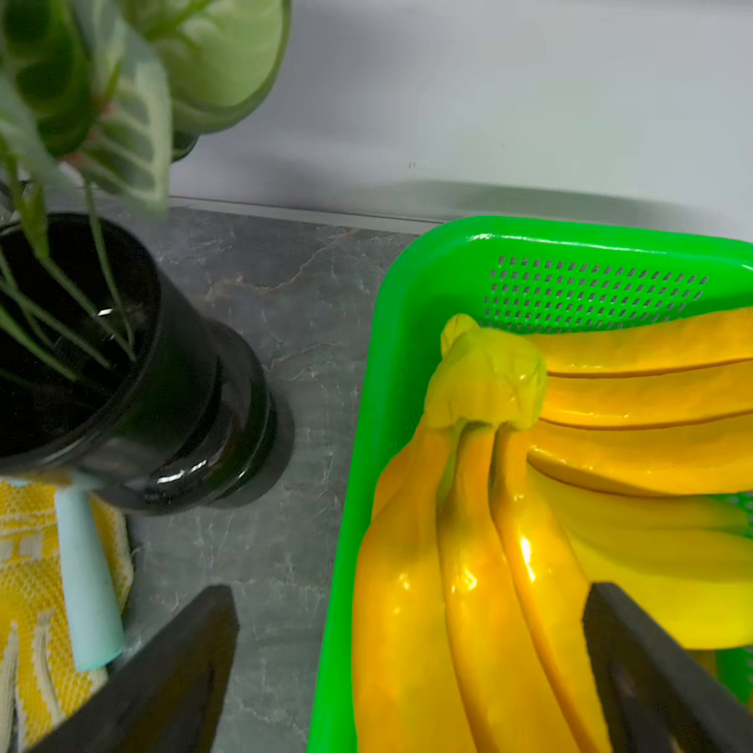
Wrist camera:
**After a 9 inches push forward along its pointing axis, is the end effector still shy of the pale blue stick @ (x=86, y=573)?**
no

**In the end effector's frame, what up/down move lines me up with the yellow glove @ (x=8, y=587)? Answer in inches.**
6.0 inches down

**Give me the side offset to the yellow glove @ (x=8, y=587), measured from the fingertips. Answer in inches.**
10.0 inches to the left

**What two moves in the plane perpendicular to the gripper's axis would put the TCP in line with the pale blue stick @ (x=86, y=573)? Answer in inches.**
7.6 inches to the left; 5.2 inches down

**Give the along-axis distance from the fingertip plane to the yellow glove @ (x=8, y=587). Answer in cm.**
about 12.2 centimetres

